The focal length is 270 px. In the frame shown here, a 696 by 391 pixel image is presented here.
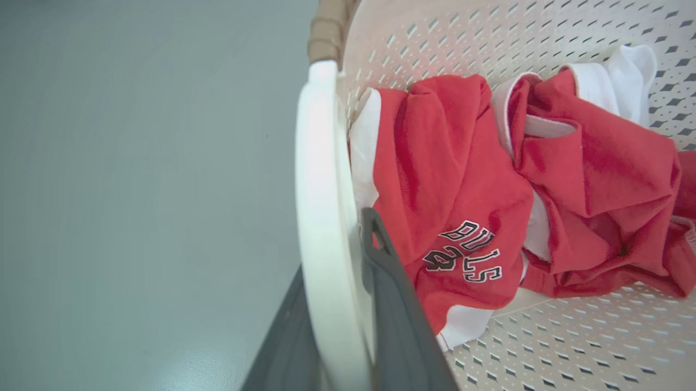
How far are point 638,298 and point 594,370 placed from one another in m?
0.086

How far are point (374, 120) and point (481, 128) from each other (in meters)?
0.087

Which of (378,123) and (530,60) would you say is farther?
(530,60)

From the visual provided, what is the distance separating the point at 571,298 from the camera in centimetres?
19.2

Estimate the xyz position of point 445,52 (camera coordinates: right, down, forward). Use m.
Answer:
(0.062, -0.099, 0.166)

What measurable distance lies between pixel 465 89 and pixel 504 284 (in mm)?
124

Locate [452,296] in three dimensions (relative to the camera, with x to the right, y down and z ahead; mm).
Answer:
(63, 55, 159)

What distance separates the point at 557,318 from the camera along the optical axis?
17.7 centimetres

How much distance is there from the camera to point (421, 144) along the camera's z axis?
0.141 meters

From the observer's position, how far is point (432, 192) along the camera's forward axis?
0.465ft

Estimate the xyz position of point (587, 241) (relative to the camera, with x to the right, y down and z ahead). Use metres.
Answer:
(0.162, 0.024, 0.172)

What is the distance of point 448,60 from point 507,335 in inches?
7.34

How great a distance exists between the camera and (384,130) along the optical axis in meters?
0.129

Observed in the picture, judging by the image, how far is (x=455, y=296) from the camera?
160mm

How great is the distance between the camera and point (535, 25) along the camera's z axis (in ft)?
0.518

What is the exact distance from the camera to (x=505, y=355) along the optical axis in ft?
0.514

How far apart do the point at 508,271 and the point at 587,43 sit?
16.6 cm

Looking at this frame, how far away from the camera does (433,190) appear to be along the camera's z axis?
14.2cm

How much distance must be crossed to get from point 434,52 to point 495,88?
0.063 meters
